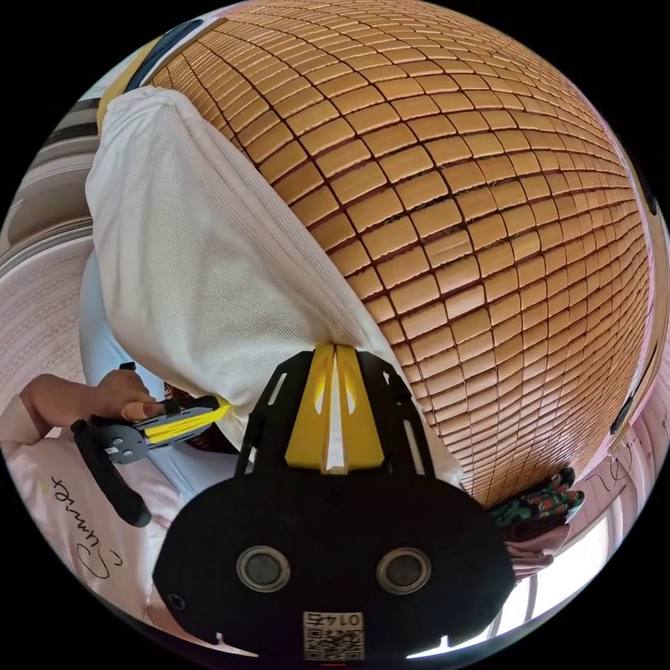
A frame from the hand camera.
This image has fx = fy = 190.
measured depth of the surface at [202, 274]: 13.3 centimetres
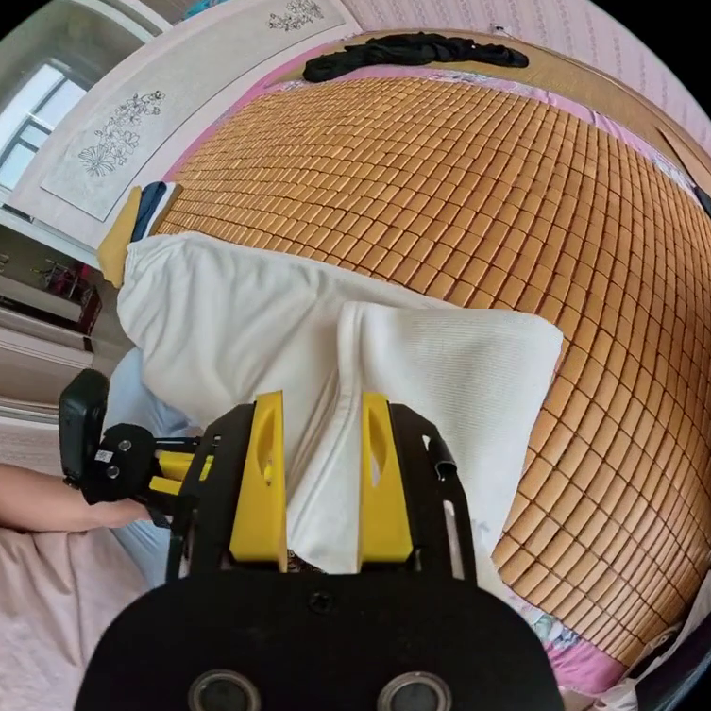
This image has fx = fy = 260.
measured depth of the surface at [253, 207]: 46.6 centimetres
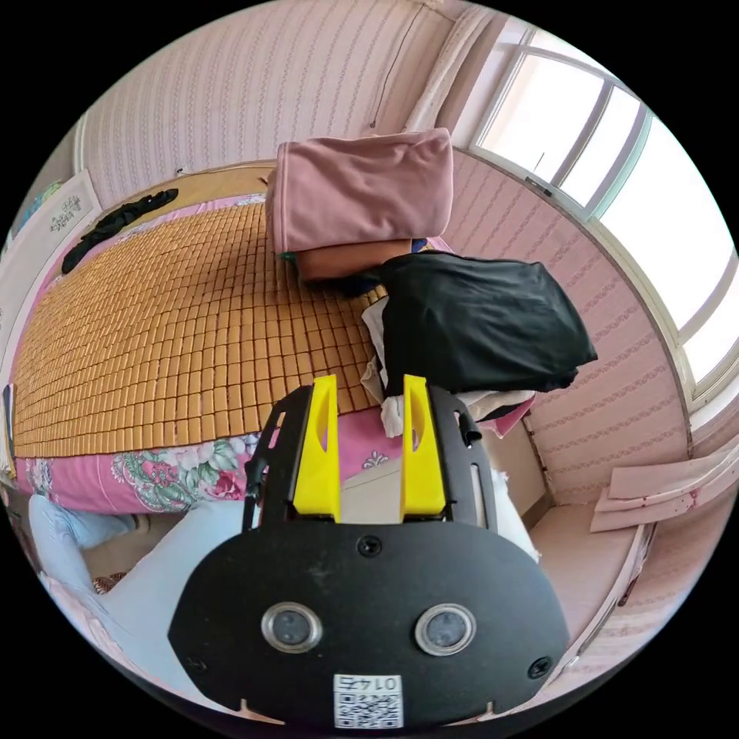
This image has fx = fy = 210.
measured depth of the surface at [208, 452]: 27.1 centimetres
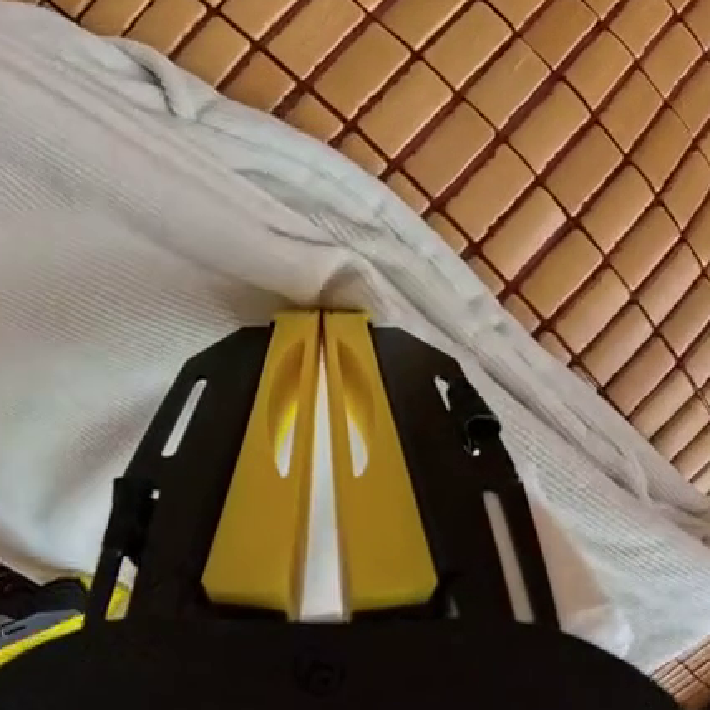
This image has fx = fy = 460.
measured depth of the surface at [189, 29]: 15.4 centimetres
